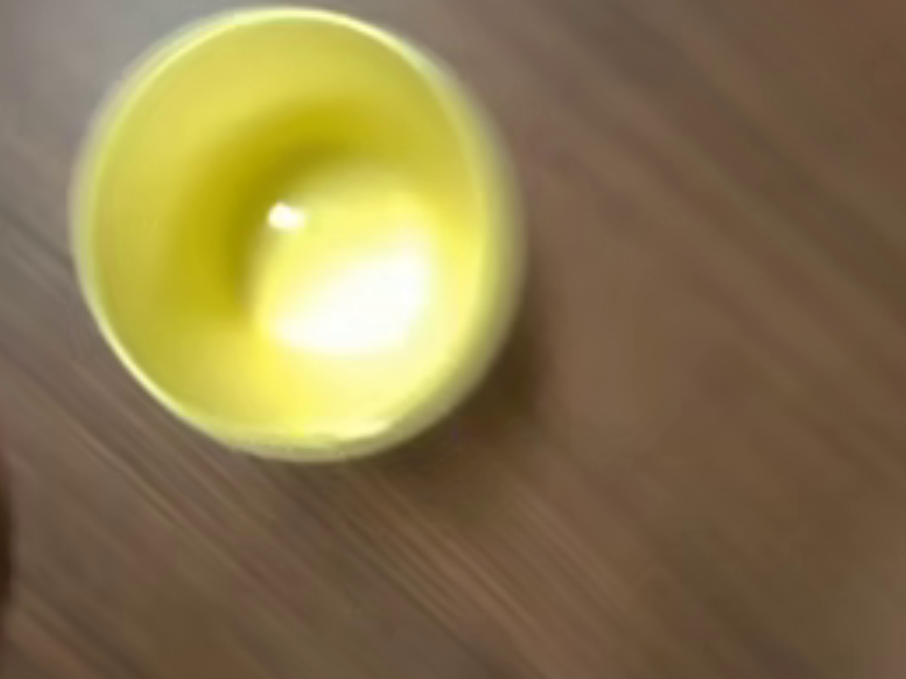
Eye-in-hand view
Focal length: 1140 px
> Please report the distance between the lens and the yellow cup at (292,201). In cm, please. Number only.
28.9
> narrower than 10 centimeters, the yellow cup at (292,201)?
yes
